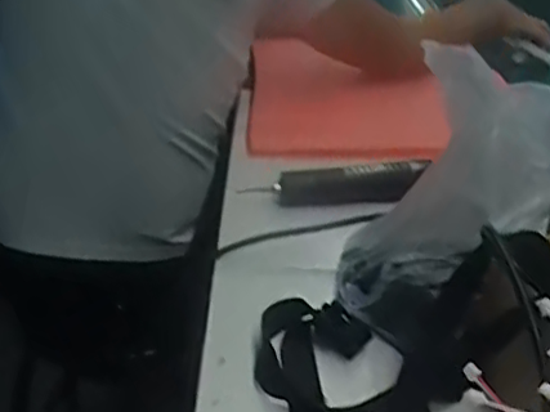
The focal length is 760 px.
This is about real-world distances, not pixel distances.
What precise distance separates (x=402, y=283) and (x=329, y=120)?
1.901 ft

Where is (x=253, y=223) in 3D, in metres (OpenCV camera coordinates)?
(-0.022, 0.018, 0.780)

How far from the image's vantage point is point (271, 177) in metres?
0.792

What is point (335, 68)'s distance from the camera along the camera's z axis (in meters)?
1.112

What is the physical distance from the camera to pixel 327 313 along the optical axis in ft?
1.920

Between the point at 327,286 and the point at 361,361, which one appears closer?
the point at 361,361

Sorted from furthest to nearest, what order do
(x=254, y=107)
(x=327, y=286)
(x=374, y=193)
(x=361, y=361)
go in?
(x=254, y=107) → (x=374, y=193) → (x=327, y=286) → (x=361, y=361)

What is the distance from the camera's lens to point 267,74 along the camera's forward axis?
1.063 metres

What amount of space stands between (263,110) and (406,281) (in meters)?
0.522

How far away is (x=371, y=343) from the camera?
0.570 m

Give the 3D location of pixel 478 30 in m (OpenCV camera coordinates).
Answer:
(0.328, -0.283, 1.226)

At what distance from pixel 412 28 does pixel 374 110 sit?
13.9 centimetres

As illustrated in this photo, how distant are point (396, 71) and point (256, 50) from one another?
9.67 inches

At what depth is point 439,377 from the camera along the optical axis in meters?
0.513

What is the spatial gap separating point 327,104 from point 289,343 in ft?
1.989

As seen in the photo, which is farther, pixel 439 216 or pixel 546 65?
pixel 546 65

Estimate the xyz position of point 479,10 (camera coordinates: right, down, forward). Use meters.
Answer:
(0.325, -0.310, 1.209)

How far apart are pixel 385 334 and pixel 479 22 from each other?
31.35 inches

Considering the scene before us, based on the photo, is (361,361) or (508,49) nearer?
(361,361)

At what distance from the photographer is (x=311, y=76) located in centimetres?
109.7

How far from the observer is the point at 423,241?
1.940 feet

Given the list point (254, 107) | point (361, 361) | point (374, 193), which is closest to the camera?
point (361, 361)

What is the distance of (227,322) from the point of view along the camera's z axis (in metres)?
0.584
